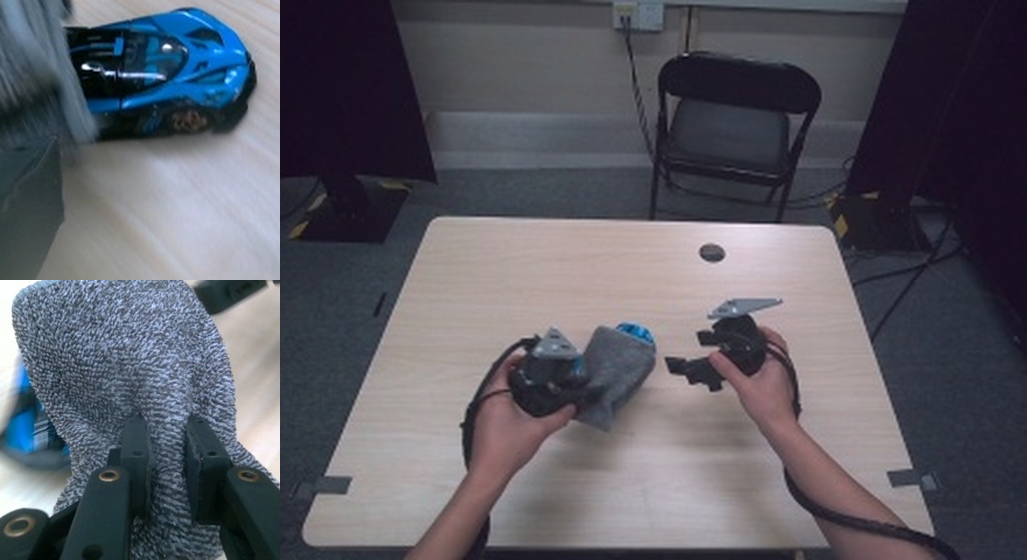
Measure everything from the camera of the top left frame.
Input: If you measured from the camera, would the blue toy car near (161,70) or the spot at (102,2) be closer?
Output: The blue toy car near (161,70).
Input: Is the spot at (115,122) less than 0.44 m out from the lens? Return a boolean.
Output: True
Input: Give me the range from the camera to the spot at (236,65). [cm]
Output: 18.4 cm.
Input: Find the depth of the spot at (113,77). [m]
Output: 0.187 m.
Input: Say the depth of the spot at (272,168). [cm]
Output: 16.9 cm.
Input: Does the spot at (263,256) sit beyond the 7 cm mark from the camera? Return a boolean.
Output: True
